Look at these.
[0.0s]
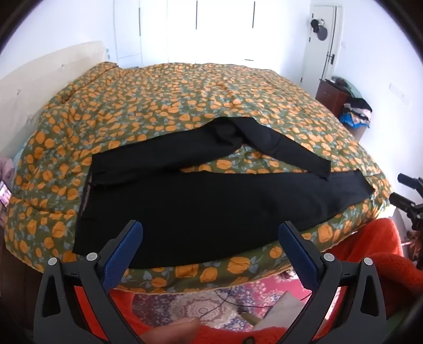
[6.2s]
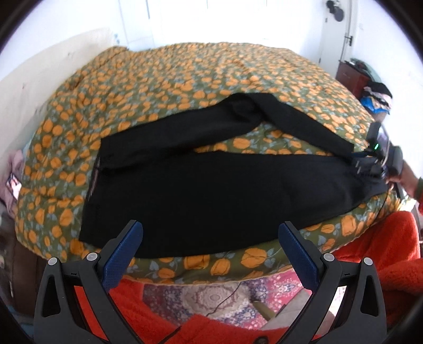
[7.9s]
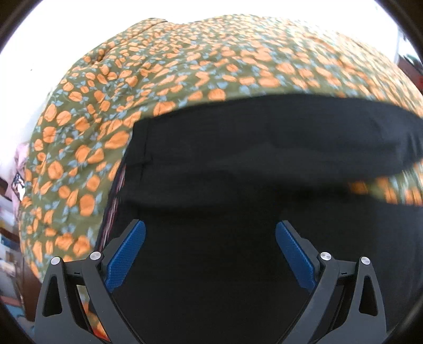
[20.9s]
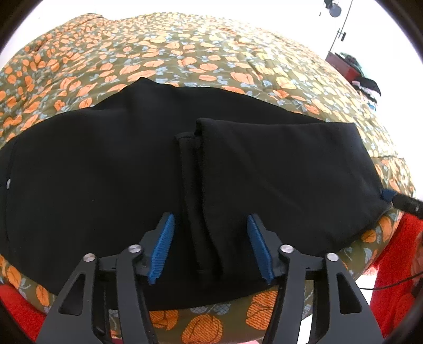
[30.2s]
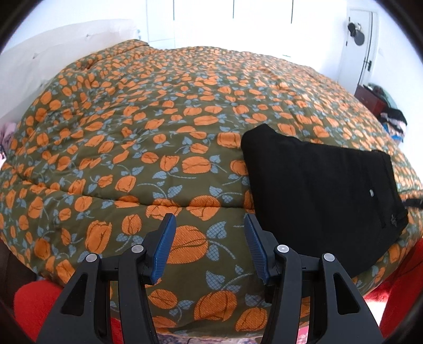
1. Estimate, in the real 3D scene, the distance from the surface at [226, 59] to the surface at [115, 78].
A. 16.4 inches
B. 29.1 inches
B. 29.1 inches
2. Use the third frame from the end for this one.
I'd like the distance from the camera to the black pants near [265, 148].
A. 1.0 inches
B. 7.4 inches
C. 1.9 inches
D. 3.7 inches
B. 7.4 inches
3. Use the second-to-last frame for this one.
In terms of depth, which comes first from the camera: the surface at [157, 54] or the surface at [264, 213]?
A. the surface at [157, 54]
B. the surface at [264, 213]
B. the surface at [264, 213]
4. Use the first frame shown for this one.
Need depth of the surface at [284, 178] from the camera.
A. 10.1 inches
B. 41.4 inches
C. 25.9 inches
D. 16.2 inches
D. 16.2 inches
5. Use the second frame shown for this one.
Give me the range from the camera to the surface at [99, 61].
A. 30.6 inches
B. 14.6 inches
A. 30.6 inches
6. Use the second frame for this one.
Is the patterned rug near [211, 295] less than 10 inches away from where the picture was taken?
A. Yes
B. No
B. No
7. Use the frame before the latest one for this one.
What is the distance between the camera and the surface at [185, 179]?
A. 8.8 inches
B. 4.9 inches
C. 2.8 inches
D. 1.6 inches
B. 4.9 inches
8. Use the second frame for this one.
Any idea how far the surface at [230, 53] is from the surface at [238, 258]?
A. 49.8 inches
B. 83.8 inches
A. 49.8 inches
